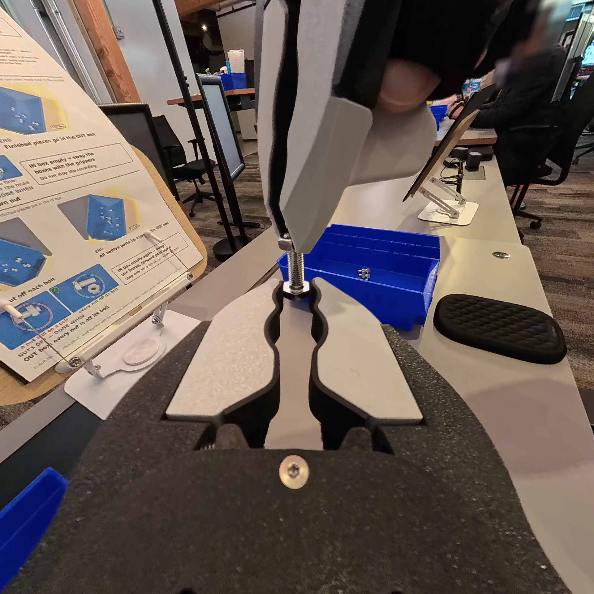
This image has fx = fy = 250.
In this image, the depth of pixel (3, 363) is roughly 26.4 centimeters.
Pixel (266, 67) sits 10.5 centimeters from the camera.
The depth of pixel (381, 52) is 6.4 centimeters.
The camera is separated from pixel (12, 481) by 32.9 centimeters.
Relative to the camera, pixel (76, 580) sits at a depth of 3.7 centimeters.
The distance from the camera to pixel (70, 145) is 32.8 centimeters.
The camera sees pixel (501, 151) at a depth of 163.8 centimeters.
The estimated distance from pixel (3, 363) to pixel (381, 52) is 41.0 centimeters.
